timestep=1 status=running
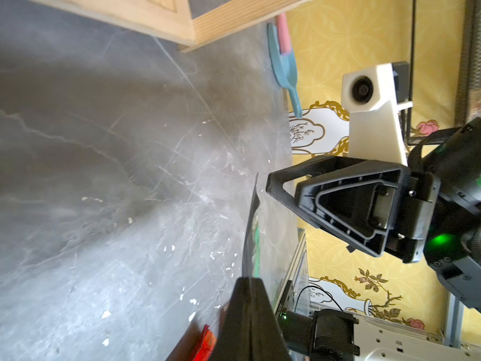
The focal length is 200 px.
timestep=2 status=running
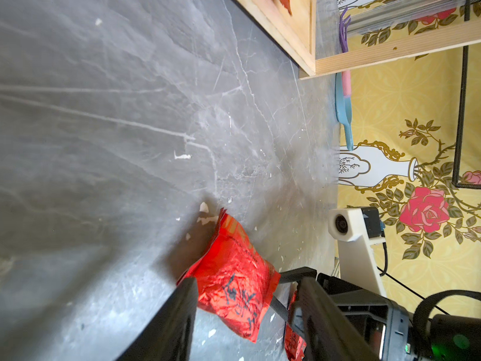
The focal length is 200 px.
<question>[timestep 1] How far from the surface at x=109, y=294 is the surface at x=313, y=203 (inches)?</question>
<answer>6.1 in</answer>
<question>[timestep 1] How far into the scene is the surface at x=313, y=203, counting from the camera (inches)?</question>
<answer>5.1 in</answer>
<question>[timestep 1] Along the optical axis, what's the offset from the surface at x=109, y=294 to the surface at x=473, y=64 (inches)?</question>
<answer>9.0 in</answer>
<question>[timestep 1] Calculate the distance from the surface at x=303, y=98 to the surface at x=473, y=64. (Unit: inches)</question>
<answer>13.6 in</answer>
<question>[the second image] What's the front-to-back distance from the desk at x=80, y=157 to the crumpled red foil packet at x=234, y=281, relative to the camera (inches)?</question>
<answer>2.1 in</answer>
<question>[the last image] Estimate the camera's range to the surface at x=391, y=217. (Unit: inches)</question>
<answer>24.8 in</answer>
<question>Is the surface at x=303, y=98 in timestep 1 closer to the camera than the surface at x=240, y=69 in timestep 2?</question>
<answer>No</answer>
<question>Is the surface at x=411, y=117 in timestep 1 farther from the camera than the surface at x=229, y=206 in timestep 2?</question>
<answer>Yes</answer>
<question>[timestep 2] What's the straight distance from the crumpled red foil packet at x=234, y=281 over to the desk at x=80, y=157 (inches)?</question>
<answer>4.4 in</answer>
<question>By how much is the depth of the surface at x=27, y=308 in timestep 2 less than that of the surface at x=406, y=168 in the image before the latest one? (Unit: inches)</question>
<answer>2.2 in</answer>
